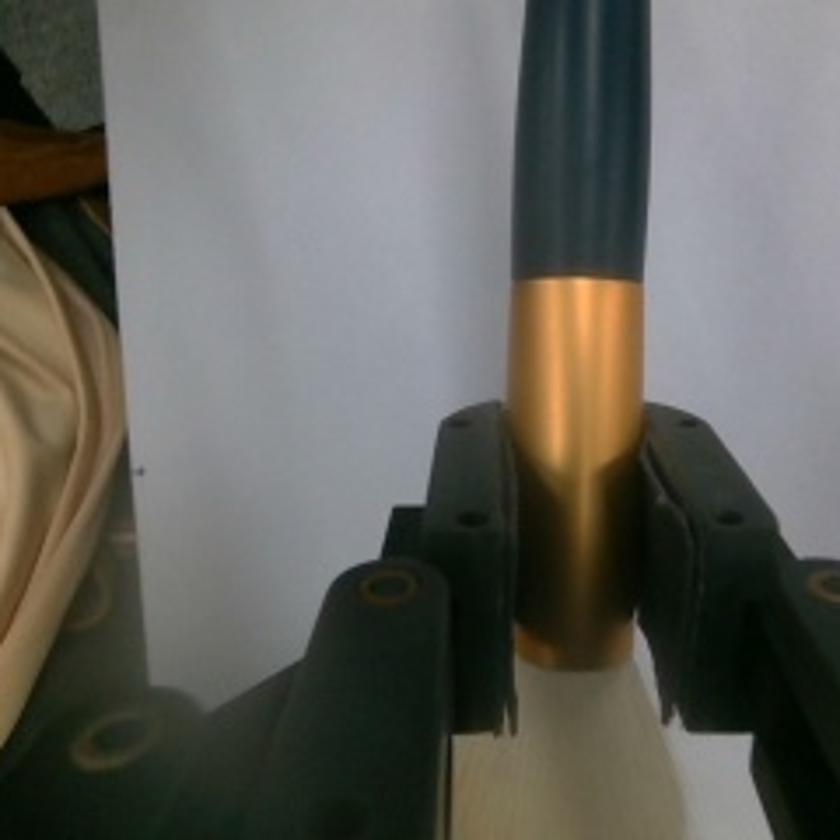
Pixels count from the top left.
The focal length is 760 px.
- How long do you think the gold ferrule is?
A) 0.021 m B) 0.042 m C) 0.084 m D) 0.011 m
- B
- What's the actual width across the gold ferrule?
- 0.012 m.
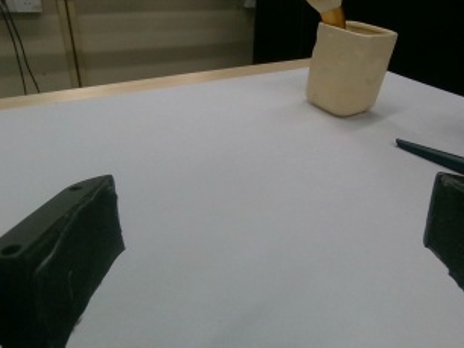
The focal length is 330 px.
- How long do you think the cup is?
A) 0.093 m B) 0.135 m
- B
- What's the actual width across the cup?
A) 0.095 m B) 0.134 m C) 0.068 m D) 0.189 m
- A
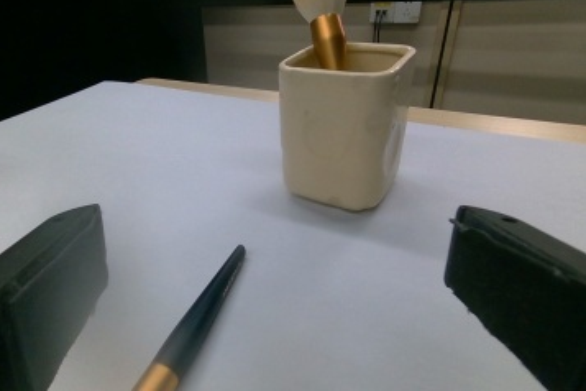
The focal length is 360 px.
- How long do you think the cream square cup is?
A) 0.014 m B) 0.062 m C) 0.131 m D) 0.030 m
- C
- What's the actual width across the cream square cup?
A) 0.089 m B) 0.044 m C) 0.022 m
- A
